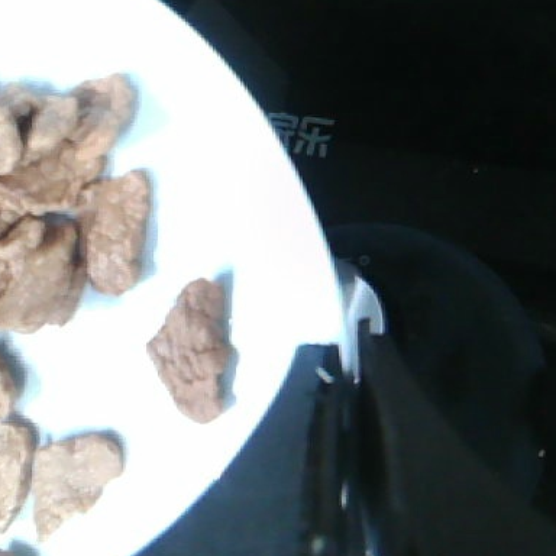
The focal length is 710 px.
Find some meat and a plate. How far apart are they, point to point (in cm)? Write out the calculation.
Meat: pixel (73, 469), depth ≈ 14.4 cm
Plate: pixel (47, 18), depth ≈ 13.6 cm
Difference in the image plane ≈ 8.9 cm
Depth difference = 14.4 - 13.6 = 0.8 cm
Total distance = sqrt(difference in the image plane^2 + depth difference^2) = sqrt(8.9^2 + 0.8^2) = 8.9 cm
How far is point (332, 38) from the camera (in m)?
0.268
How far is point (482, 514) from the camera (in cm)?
6.8
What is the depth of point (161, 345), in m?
0.139
